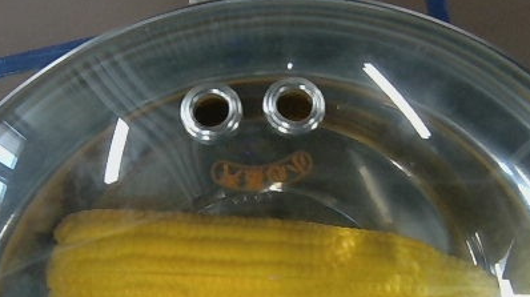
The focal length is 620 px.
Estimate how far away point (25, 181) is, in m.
0.207
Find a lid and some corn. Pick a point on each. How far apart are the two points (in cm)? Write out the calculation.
Lid: pixel (330, 132), depth ~ 23.6 cm
Corn: pixel (129, 272), depth ~ 23.0 cm
Gap in the image plane ~ 9.3 cm
Depth gap = 23.6 - 23.0 = 0.6 cm
Straight-line distance = sqrt(gap in the image plane**2 + depth gap**2) = sqrt(9.3**2 + 0.6**2) = 9.3 cm
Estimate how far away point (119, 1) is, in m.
0.315
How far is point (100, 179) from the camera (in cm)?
22.7
